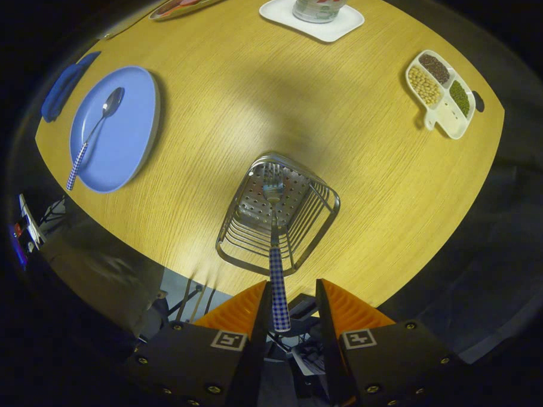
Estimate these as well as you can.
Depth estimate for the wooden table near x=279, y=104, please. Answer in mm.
206
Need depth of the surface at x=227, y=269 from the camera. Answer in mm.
300
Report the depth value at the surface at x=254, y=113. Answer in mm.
211
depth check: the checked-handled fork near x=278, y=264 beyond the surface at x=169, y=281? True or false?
false
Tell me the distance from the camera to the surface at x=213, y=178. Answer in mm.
242
